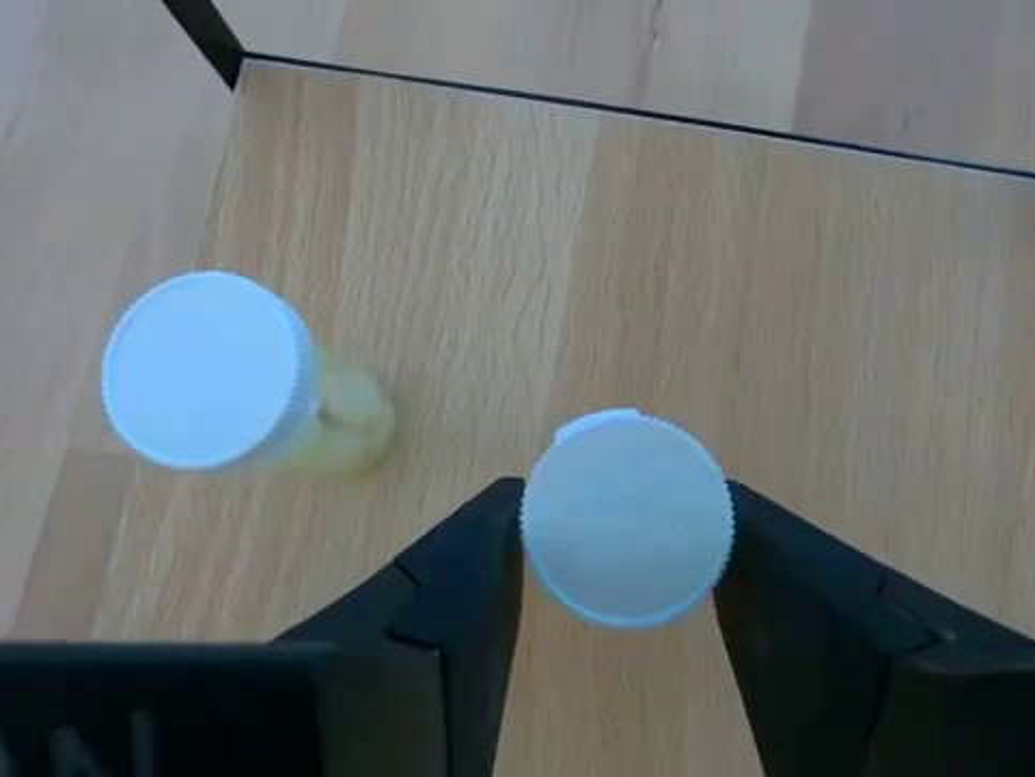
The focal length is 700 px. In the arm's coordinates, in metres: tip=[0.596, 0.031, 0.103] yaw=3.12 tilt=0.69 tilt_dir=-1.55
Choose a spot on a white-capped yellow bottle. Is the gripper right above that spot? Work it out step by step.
White-capped yellow bottle: at (624, 519)
Spot straight below the gripper: (620, 516)
Gap right in the picture ≈ -0.001 m
Gap up in the picture ≈ -0.005 m
Picture right, in the arm's axes = (cos(yaw), sin(yaw)) = (cos(3.12), sin(3.12)) = (-1.000, 0.022)
Picture up, in the arm's axes = (-sin(yaw), cos(yaw)) = (-0.022, -1.000)
Move = gap right × picture right + gap up × picture up = -0.001 × (-1.000, 0.022) + (-0.005) × (-0.022, -1.000) = (0.001, 0.005) m
Target = tip + move = (0.596, 0.031) + (0.001, 0.005) = (0.597, 0.036) m
Distance to move = √(0.001² + 0.005²) = 0.005 m
Lined up (within 0.02 m)? 0.005 < 0.02, so yes
